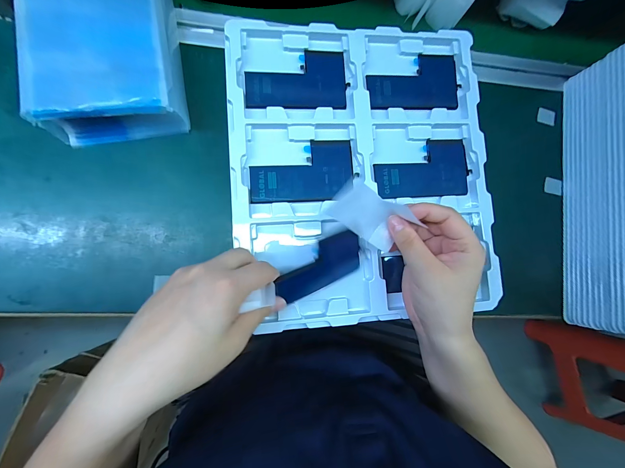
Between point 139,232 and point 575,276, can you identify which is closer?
point 139,232

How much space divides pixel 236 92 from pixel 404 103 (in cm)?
18.4

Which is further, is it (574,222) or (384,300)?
(574,222)

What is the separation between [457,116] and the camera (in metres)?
0.320

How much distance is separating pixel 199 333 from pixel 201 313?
1.2 cm

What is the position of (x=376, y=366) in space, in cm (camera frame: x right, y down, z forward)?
(6.7, 14.1, 29.1)

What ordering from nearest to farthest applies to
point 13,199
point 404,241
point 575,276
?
point 404,241 → point 13,199 → point 575,276

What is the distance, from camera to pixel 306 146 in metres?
0.294

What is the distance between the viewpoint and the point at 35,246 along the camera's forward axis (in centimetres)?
26.8

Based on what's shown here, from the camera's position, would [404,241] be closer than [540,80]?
Yes

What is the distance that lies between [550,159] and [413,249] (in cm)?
29.7

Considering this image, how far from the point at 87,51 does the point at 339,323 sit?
35.4 centimetres

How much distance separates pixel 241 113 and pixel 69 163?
0.607 feet

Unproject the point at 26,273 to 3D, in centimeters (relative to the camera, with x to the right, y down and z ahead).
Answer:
(-27.7, 3.8, 26.6)

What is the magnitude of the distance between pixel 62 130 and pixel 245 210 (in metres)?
0.198

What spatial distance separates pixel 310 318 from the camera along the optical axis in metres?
0.273

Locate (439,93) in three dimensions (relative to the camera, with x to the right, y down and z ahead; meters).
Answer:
(0.148, -0.165, 0.322)

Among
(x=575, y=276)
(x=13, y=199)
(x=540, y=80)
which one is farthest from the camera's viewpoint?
(x=540, y=80)

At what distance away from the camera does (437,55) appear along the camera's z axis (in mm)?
325

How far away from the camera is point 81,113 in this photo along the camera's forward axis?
0.829 feet

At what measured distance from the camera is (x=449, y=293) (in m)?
0.226

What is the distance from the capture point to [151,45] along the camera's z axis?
267mm

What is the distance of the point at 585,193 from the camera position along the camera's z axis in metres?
0.332
